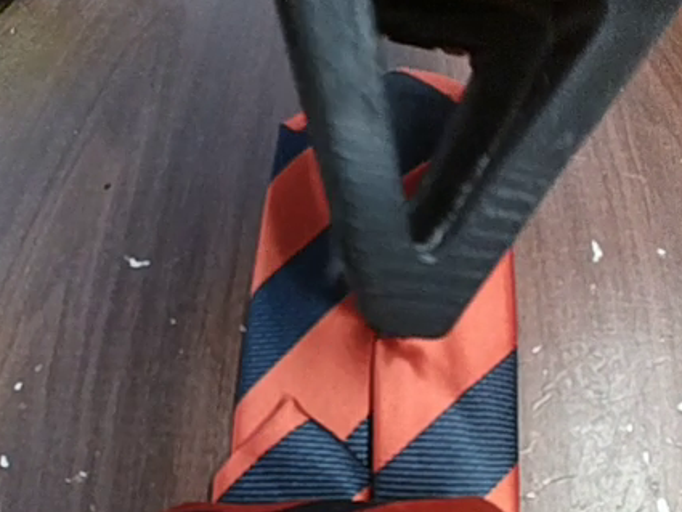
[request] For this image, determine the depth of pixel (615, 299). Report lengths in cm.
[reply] The distance from the camera to pixel (615, 299) is 12.6 cm.
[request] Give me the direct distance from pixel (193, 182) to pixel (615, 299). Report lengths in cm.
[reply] As the crow flies, pixel (193, 182) to pixel (615, 299) is 12.5 cm.
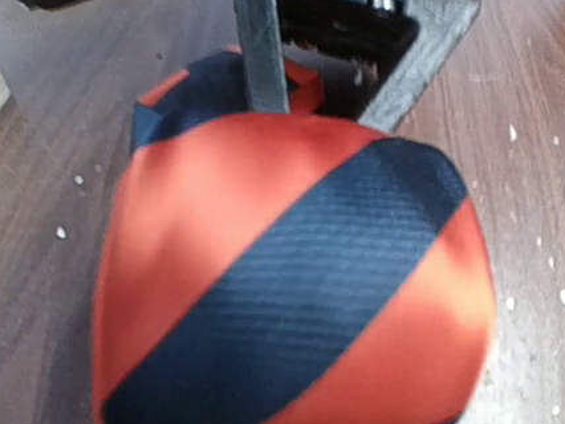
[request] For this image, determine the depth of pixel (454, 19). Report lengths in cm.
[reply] The distance from the camera to pixel (454, 19) is 10.0 cm.
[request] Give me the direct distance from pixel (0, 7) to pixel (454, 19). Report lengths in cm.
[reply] As the crow flies, pixel (0, 7) to pixel (454, 19) is 27.2 cm.
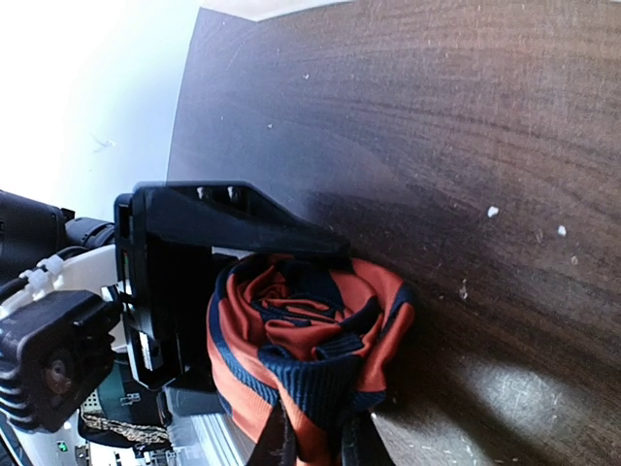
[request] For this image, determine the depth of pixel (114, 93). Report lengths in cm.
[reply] The distance from the camera to pixel (114, 93) is 55.3 cm.
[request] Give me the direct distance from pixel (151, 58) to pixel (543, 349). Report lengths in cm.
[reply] As the crow flies, pixel (151, 58) to pixel (543, 349) is 74.4 cm.
